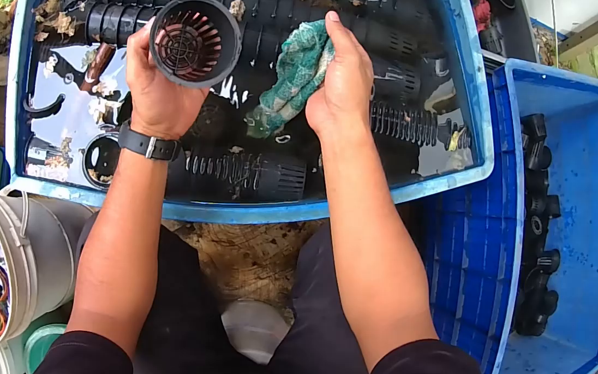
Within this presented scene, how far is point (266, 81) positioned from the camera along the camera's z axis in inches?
18.28

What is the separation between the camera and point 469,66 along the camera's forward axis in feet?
1.612

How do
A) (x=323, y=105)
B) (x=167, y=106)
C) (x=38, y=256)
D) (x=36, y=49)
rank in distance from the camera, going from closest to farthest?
(x=167, y=106), (x=323, y=105), (x=36, y=49), (x=38, y=256)

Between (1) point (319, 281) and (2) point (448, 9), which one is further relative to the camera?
(2) point (448, 9)

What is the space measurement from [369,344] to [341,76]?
11.30 inches

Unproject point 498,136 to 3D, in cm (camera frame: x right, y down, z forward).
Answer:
(38.3, -7.8, 54.9)

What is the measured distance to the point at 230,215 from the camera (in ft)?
1.430

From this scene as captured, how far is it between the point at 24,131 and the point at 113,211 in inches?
10.94

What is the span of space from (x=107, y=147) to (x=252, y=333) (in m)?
0.472

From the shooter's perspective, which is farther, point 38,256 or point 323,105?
point 38,256

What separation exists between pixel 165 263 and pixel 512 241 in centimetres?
56.0

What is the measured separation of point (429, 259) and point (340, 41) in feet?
2.191

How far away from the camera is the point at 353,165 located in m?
0.331

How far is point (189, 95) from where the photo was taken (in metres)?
0.334

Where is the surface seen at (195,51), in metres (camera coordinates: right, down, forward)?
(-0.105, -0.140, 0.314)

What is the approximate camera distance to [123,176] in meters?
0.306

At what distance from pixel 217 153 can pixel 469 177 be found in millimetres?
396

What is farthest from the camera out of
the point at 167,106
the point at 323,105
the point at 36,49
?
the point at 36,49

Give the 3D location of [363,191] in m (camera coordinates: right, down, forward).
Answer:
(0.064, 0.006, 0.332)

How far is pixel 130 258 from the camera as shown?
302mm

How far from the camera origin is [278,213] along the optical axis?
0.449 meters

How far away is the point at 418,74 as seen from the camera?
0.508 meters

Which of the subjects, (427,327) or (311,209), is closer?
(427,327)
